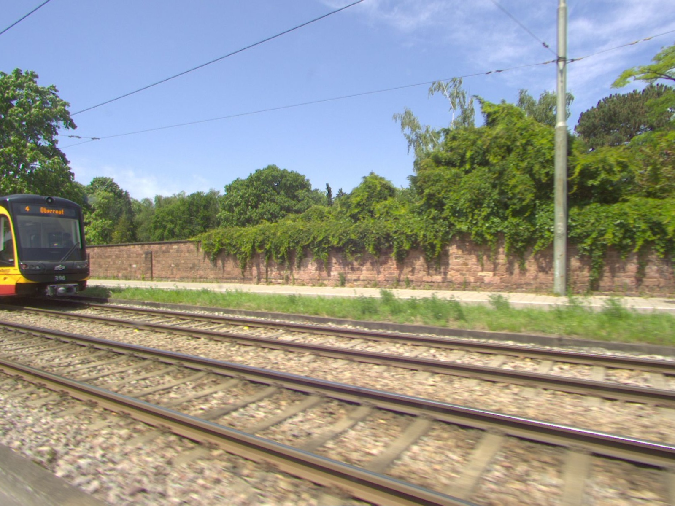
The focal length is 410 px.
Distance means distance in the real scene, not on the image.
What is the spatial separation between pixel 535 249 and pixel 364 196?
6.66 m

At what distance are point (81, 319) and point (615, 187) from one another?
15344mm

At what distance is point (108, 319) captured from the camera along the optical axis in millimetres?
10236

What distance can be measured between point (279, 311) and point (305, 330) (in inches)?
75.0

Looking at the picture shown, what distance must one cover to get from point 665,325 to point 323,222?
13.4 meters

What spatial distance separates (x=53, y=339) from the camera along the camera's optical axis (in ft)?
26.9

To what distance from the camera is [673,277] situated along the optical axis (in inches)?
436

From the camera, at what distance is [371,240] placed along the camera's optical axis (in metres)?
15.5

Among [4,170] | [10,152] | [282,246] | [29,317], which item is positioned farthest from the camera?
[4,170]

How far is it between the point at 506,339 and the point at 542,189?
25.4 feet

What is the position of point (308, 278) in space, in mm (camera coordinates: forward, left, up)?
(17470, 1220, -1032)

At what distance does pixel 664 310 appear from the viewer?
9197mm

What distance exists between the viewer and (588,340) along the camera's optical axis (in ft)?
21.7

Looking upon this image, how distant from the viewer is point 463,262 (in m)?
14.1

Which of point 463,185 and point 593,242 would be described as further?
point 463,185

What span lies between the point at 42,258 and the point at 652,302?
17.3 meters

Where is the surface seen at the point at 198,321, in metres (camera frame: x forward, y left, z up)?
(10.55, 3.53, -1.68)

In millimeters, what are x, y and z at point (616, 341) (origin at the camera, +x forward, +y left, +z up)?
(6426, -4429, -1343)

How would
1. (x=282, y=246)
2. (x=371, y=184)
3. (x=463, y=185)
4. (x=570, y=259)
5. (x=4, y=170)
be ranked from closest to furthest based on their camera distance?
1. (x=570, y=259)
2. (x=463, y=185)
3. (x=371, y=184)
4. (x=282, y=246)
5. (x=4, y=170)

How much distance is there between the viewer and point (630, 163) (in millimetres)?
12081

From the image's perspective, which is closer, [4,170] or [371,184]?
[371,184]

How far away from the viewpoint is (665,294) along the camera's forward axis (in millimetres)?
11191

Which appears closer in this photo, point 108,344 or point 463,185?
point 108,344
